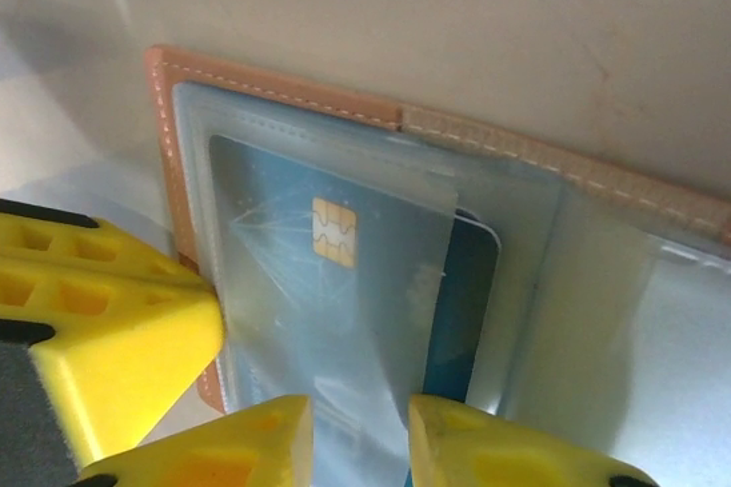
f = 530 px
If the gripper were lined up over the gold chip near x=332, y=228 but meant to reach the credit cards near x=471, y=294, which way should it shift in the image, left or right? Right
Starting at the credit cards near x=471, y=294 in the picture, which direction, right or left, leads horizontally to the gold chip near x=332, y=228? Left
